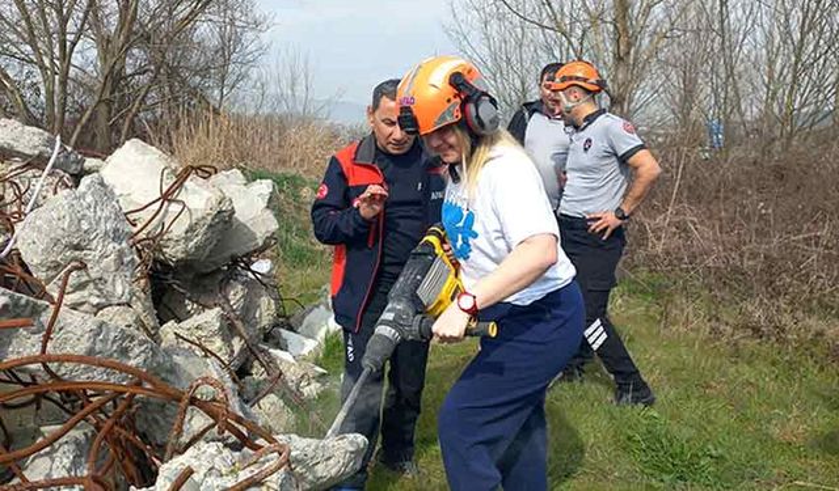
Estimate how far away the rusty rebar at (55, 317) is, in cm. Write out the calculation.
Opposite edges: (70, 263), (54, 379)
Physical size ~ 35.0 cm
Size in the image = sqrt((70 - 54)**2 + (379 - 263)**2) = 117 px
Focal length ~ 860 px
Distance from the camera = focal length * physical size / size in the image = 860 * 35.0 / 117 = 257.3 cm
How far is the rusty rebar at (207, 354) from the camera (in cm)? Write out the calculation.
Opposite edges: (175, 330), (238, 379)
Physical size ~ 40.0 cm
Size in the image = sqrt((238 - 175)**2 + (379 - 330)**2) = 80 px
Distance from the camera = focal length * physical size / size in the image = 860 * 40.0 / 80 = 430.0 cm
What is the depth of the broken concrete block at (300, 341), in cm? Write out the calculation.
Opposite edges: (275, 337), (320, 353)
Physical size ~ 30.9 cm
Size in the image = sqrt((320 - 275)**2 + (353 - 337)**2) = 48 px
Distance from the camera = focal length * physical size / size in the image = 860 * 30.9 / 48 = 553.6 cm
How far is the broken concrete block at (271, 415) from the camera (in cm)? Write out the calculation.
Opposite edges: (261, 399), (288, 432)
Physical size ~ 21.8 cm
Size in the image = sqrt((288 - 261)**2 + (432 - 399)**2) = 43 px
Distance from the camera = focal length * physical size / size in the image = 860 * 21.8 / 43 = 436.0 cm
